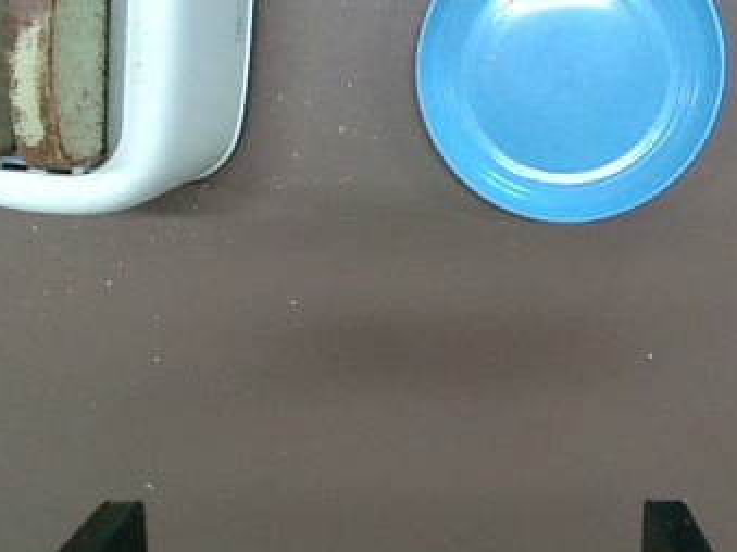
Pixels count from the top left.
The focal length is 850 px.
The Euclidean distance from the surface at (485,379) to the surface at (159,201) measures ten inches.
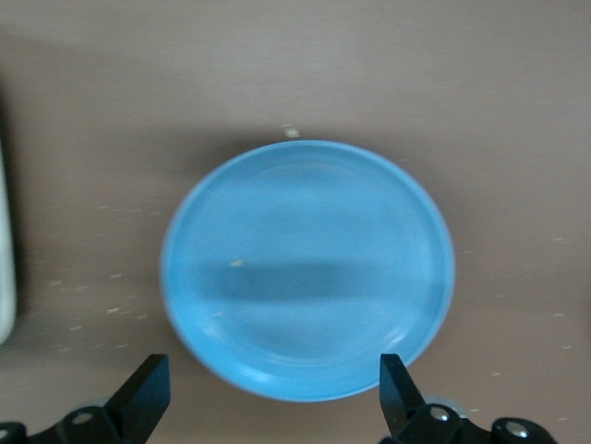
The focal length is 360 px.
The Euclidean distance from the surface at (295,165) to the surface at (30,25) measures seven inches.
